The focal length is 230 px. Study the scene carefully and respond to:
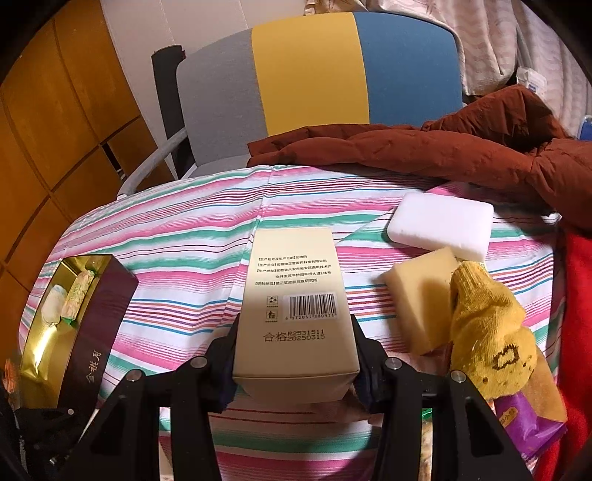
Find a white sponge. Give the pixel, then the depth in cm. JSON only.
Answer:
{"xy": [442, 226], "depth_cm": 15.7}

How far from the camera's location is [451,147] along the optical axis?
0.182m

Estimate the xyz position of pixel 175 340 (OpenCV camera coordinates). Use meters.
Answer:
(-0.113, 0.077, 0.185)

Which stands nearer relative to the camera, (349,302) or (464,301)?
(464,301)

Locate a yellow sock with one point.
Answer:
(488, 326)

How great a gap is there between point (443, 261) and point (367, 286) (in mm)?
67

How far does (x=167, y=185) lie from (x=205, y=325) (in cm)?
33.9

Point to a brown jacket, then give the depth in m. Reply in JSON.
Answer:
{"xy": [444, 148], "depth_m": 0.186}

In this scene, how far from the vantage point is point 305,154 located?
0.988ft

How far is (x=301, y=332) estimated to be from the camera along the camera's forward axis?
0.282ft

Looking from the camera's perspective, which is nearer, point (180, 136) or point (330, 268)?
point (330, 268)

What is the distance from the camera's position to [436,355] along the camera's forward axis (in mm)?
112

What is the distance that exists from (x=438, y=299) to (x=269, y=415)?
0.457ft

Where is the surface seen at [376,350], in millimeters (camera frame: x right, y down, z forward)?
(33, 37, 82)

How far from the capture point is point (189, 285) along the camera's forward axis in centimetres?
22.0

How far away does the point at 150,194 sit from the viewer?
38.7 cm

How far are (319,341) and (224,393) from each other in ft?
0.132

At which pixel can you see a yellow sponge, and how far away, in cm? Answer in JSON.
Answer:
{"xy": [422, 296], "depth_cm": 13.2}

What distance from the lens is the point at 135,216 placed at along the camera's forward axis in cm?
34.9

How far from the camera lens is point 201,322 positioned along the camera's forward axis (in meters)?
0.190

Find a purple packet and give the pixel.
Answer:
[525, 426]

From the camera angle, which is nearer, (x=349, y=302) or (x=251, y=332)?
(x=251, y=332)
